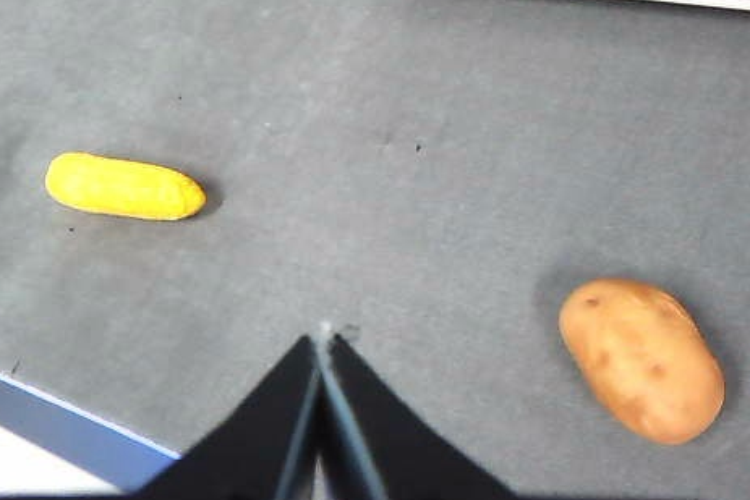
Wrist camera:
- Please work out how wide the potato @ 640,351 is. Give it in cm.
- Roughly 5.9 cm
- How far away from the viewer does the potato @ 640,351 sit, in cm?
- Roughly 36.0 cm
